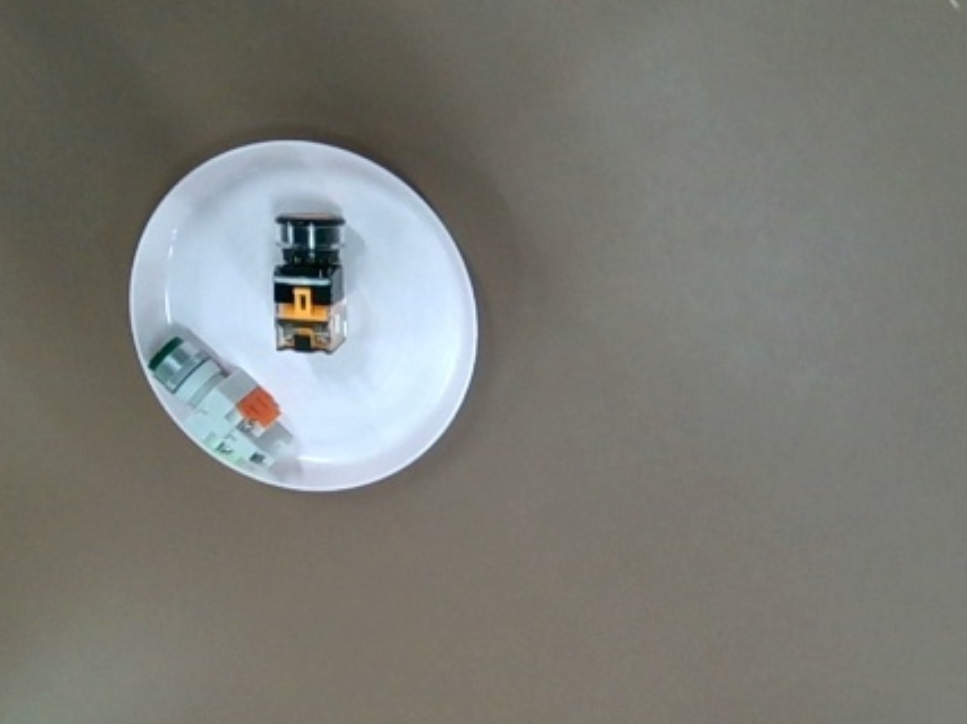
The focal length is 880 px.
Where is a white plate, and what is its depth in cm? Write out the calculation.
Position in the image: (365, 406)
Endpoints: (304, 143), (304, 489)
Span in the image = 489 - 143 = 346 px
Physical span: about 18.3 cm
Depth = focal length * physical span / span in the image = 880 * 18.3 / 346 = 46.5 cm
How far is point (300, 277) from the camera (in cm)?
41.8
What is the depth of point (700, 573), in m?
0.494
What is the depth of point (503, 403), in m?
0.473
